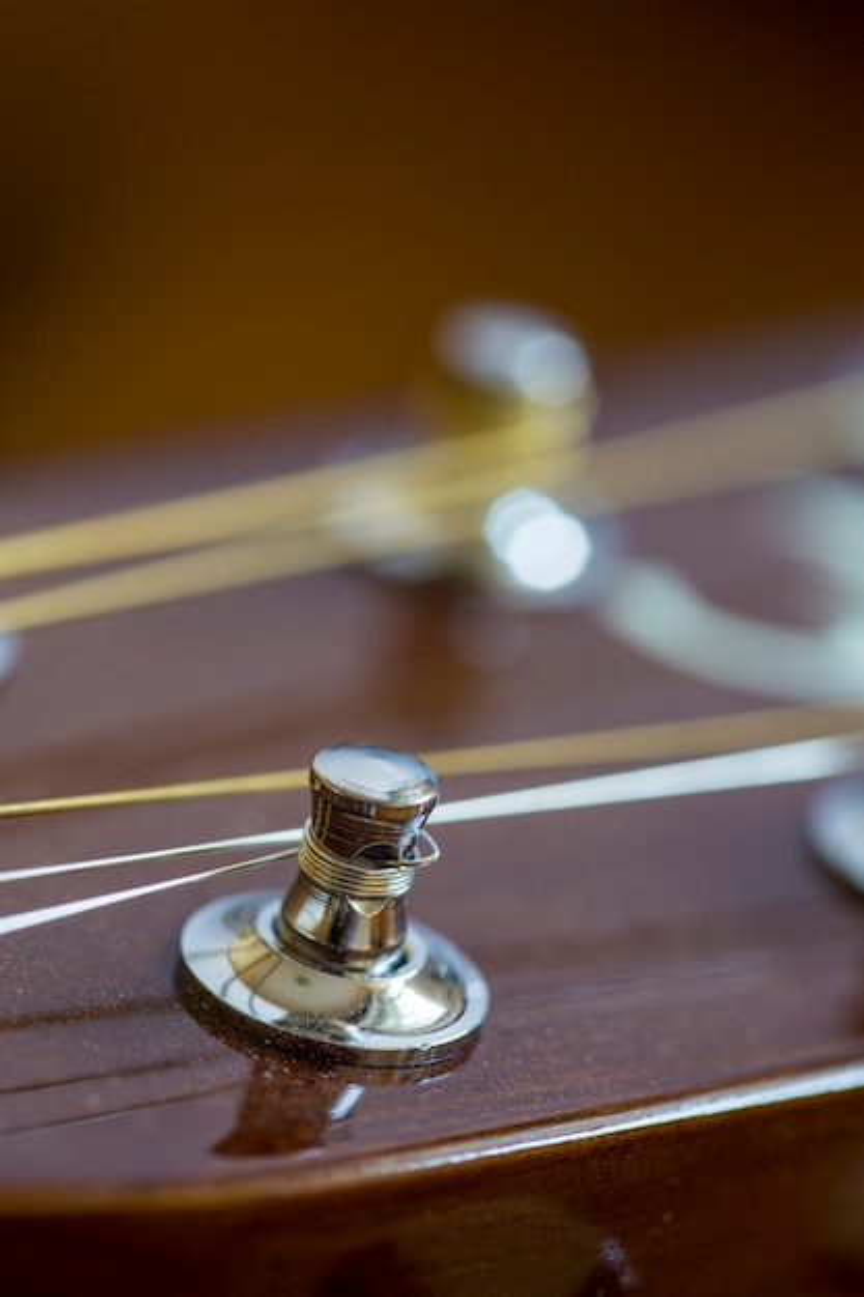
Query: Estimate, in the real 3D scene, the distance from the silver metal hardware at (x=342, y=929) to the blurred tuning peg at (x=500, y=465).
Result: 0.057 metres
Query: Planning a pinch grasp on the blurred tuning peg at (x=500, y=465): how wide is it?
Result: 0.013 metres
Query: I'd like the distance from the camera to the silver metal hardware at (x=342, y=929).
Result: 0.123 metres
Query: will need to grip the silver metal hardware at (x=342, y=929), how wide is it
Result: 0.012 metres
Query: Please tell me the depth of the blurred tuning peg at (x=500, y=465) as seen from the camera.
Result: 0.174 metres
